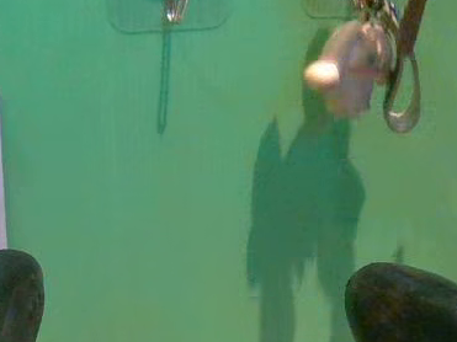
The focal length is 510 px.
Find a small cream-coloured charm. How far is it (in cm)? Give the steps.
Pixel: (355, 62)
Edges: (325, 46), (374, 83)
Size in pixels = sqrt((374 - 325)**2 + (83 - 46)**2) = 61 px
Actual size ~ 2.8 cm
Depth = focal length * actual size / size in pixels = 510 * 2.8 / 61 = 23.4 cm
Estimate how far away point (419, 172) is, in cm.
29.7
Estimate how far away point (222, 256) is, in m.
0.29
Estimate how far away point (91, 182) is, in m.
0.24
